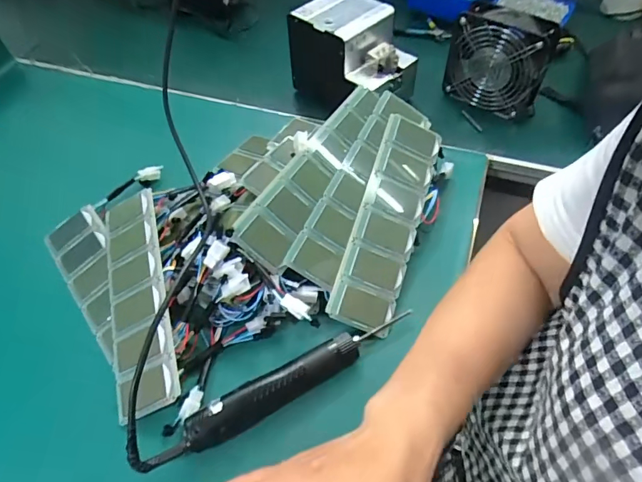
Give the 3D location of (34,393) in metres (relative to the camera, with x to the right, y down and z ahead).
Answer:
(-0.469, 0.249, 0.731)

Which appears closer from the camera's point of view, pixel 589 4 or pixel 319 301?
pixel 319 301

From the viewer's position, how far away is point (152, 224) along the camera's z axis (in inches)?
22.72

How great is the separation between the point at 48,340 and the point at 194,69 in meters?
0.593

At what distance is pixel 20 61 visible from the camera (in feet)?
3.045

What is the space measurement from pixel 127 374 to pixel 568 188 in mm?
467

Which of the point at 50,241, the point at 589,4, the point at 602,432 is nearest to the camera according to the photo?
the point at 602,432

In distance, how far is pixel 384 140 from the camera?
595 mm

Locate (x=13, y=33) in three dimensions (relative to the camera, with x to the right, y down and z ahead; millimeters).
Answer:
(-637, -430, 925)

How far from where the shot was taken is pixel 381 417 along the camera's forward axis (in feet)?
0.832

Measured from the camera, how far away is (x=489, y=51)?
71.0 centimetres

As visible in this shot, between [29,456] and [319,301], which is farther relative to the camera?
[29,456]

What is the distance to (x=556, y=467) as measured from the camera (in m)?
0.240

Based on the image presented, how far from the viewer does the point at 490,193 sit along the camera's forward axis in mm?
756

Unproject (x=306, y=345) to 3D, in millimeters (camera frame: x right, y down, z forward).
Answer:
(-17, 124, 529)

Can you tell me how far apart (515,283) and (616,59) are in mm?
636

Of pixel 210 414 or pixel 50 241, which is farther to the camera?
pixel 50 241

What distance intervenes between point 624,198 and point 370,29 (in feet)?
1.861

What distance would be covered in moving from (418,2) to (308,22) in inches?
13.60

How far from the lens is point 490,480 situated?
35.8 cm

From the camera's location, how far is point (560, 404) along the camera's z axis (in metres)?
0.239

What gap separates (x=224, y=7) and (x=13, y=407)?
0.894 meters

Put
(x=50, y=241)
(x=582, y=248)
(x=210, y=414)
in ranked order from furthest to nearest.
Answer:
(x=50, y=241)
(x=210, y=414)
(x=582, y=248)
